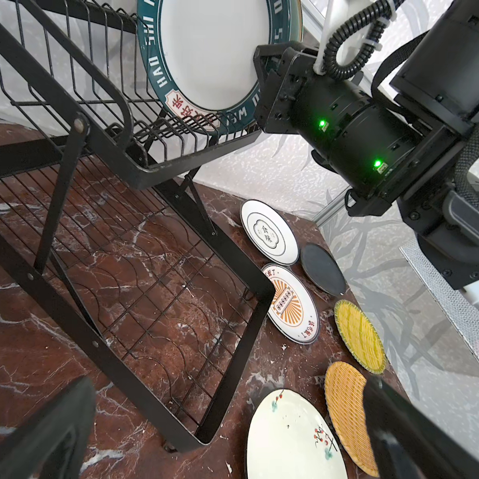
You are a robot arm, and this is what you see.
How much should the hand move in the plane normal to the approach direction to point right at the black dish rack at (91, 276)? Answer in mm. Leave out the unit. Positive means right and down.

(-196, 129)

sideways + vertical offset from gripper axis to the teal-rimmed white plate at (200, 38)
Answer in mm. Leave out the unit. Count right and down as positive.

(-38, -147)

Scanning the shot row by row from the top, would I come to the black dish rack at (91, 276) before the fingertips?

yes

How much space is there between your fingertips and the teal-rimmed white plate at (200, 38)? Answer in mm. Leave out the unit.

391

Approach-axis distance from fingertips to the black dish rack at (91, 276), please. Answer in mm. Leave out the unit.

255

